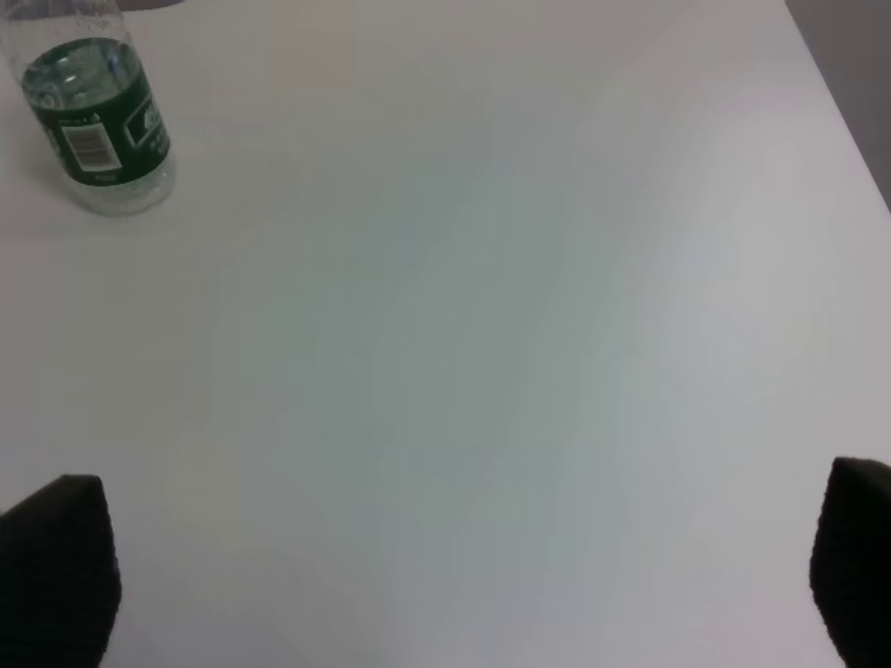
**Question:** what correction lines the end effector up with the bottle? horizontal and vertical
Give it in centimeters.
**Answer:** left by 17.2 cm and up by 4.8 cm

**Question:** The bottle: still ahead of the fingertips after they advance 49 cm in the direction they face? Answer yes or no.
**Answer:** no

